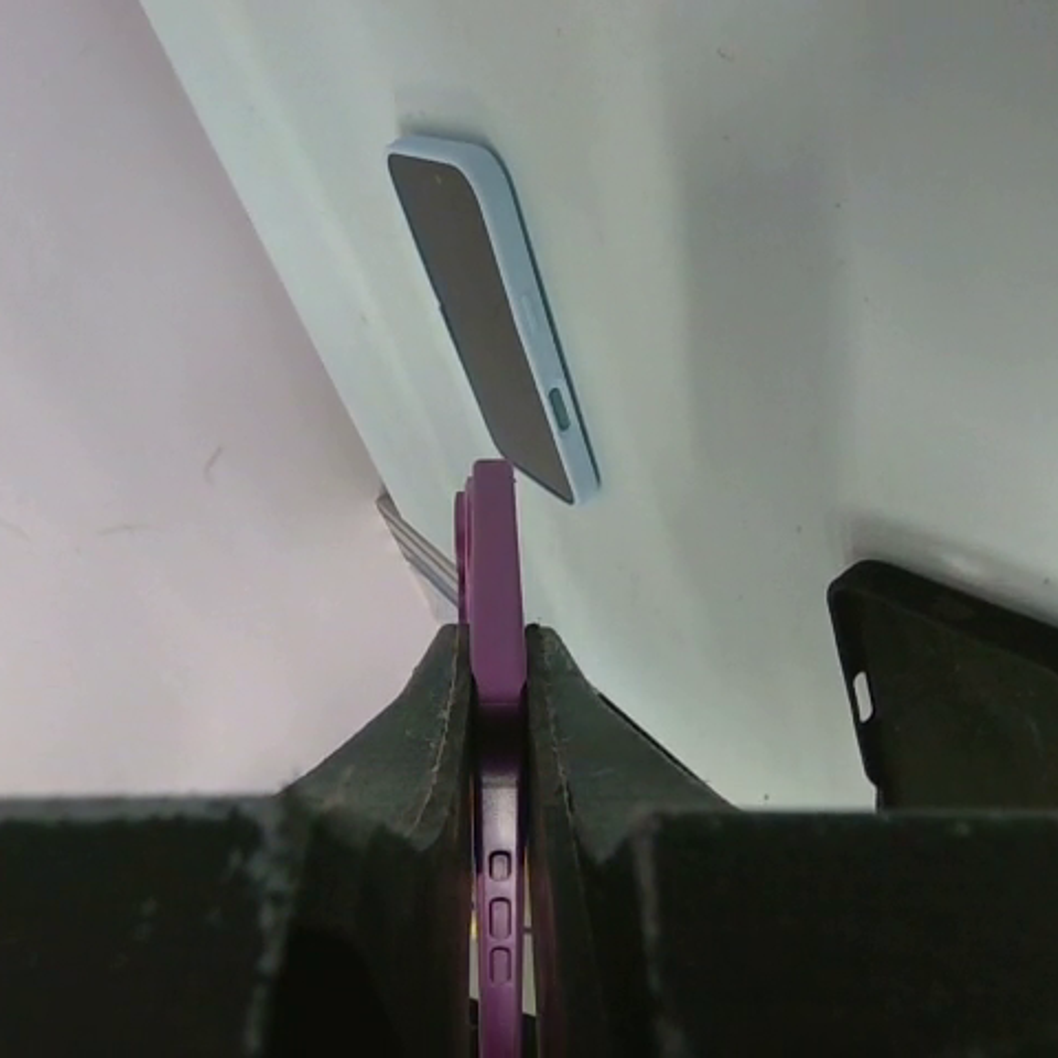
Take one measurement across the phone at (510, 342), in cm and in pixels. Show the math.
Actual span ≈ 15.0 cm
Edge pixels: (434, 136), (568, 500)
Span in pixels = sqrt((568 - 434)^2 + (500 - 136)^2) = 388 px
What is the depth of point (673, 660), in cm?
41.1
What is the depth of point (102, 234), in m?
0.642
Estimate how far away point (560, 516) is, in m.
0.424
